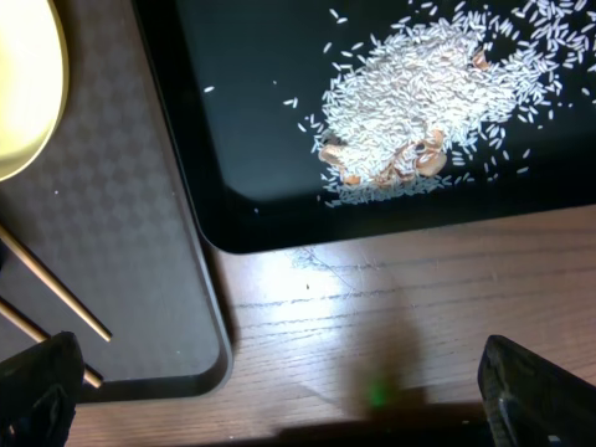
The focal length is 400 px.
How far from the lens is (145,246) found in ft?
1.014

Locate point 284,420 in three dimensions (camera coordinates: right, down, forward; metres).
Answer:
(-0.012, 0.178, 0.363)

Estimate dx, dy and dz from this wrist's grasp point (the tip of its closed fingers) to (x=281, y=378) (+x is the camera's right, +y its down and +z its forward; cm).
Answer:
(-0.9, 9.9, 25.2)

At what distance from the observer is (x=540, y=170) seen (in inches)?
10.39

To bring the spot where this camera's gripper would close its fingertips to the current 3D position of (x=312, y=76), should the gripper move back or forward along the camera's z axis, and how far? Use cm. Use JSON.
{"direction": "forward", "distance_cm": 15.9}

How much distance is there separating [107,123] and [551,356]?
373 mm

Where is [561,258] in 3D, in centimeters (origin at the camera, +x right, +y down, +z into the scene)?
(18.2, 2.4, 28.7)

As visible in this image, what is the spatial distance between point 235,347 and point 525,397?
0.287 meters

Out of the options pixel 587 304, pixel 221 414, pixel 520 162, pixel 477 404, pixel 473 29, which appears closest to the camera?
pixel 473 29

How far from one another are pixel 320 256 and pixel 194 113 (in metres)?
0.135

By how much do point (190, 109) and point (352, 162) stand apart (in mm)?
113

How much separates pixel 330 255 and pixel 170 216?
4.85 inches

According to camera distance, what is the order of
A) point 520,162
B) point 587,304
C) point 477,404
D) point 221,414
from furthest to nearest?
1. point 221,414
2. point 477,404
3. point 587,304
4. point 520,162

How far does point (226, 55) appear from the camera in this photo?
0.834 feet

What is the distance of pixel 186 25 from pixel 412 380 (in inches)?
12.37

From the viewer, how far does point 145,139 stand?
0.279 metres

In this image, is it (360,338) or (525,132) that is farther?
(360,338)

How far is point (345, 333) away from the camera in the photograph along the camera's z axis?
1.065ft

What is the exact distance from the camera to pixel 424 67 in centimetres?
24.6

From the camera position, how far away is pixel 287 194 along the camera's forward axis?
28.4cm

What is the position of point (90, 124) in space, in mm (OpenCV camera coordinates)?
(-149, -71, 278)

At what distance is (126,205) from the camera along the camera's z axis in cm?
29.8

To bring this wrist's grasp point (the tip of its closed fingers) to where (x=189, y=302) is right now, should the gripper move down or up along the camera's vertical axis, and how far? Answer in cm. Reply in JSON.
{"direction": "down", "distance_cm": 3.0}

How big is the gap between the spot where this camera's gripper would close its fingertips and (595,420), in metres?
0.060

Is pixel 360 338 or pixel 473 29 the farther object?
pixel 360 338

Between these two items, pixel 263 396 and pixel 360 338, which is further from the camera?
pixel 263 396

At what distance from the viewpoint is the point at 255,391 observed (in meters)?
0.355
